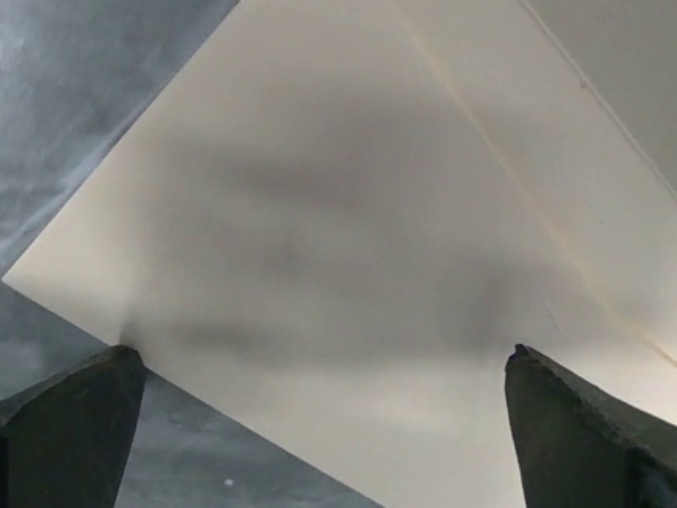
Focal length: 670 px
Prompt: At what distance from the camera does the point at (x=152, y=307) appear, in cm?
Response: Around 14.6 cm.

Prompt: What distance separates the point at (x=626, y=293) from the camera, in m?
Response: Around 0.160 m.

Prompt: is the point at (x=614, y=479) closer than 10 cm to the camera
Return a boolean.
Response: True

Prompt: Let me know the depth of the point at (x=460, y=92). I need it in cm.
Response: Around 13.0 cm.

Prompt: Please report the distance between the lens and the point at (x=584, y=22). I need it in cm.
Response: Around 12.6 cm.

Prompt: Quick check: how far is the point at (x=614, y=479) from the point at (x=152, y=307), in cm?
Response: Around 9.9 cm.

